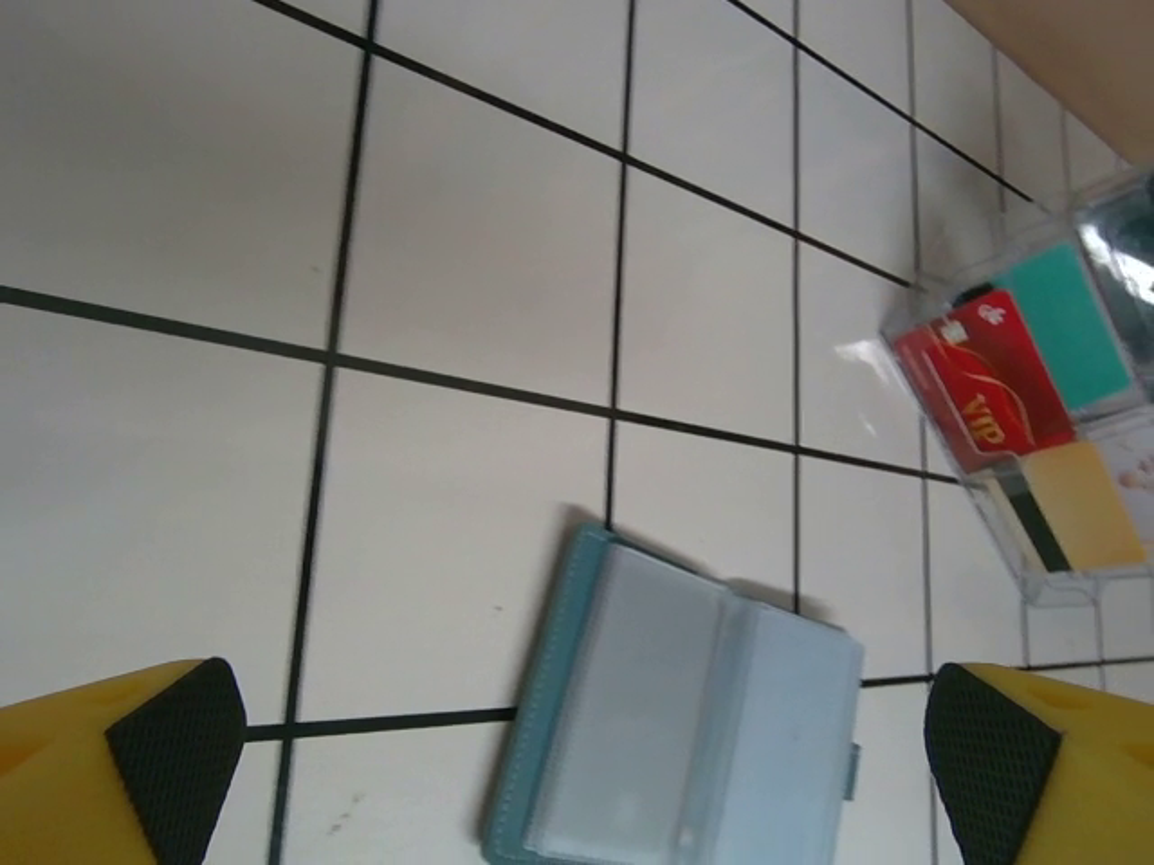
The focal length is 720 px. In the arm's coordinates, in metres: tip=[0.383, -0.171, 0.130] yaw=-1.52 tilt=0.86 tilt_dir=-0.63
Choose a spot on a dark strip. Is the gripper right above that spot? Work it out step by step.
Dark strip: pixel (366, 54)
Spot straight below the gripper: (316, 625)
Error right in the picture: about 0.004 m
Error up in the picture: about 0.170 m
Picture right, in the arm's axes = (cos(yaw), sin(yaw)) = (cos(-1.52), sin(-1.52)) = (0.051, -0.999)
Picture up, in the arm's axes = (-sin(yaw), cos(yaw)) = (0.999, 0.051)
Move = error right * picture right + error up * picture up = 0.004 * (0.051, -0.999) + 0.170 * (0.999, 0.051) = (0.170, 0.005) m
Target = tip + move = (0.383, -0.171) + (0.170, 0.005) = (0.553, -0.166) m
Length of the move = sqrt(0.170^2 + 0.005^2) = 0.170 m
Lined up (within 0.02 m)? 0.170 >= 0.02, so no
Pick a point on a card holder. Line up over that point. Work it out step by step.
Card holder: pixel (682, 728)
Spot straight below the gripper: (316, 625)
Error right in the picture: about 0.121 m
Error up in the picture: about -0.039 m
Picture right, in the arm's axes = (cos(yaw), sin(yaw)) = (cos(-1.52), sin(-1.52)) = (0.051, -0.999)
Picture up, in the arm's axes = (-sin(yaw), cos(yaw)) = (0.999, 0.051)
Move = error right * picture right + error up * picture up = 0.121 * (0.051, -0.999) + (-0.039) * (0.999, 0.051) = (-0.033, -0.123) m
Target = tip + move = (0.383, -0.171) + (-0.033, -0.123) = (0.350, -0.294) m
Length of the move = sqrt((-0.033)^2 + (-0.123)^2) = 0.127 m
Already lined up (within 0.02 m)? 0.127 >= 0.02, so no
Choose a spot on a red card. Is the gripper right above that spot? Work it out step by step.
Red card: pixel (976, 370)
Spot straight below the gripper: (316, 625)
Error right in the picture: about 0.300 m
Error up in the picture: about 0.109 m
Picture right, in the arm's axes = (cos(yaw), sin(yaw)) = (cos(-1.52), sin(-1.52)) = (0.051, -0.999)
Picture up, in the arm's axes = (-sin(yaw), cos(yaw)) = (0.999, 0.051)
Move = error right * picture right + error up * picture up = 0.300 * (0.051, -0.999) + 0.109 * (0.999, 0.051) = (0.124, -0.294) m
Target = tip + move = (0.383, -0.171) + (0.124, -0.294) = (0.507, -0.465) m
Length of the move = sqrt(0.124^2 + (-0.294)^2) = 0.319 m
Lined up (within 0.02 m)? 0.319 >= 0.02, so no
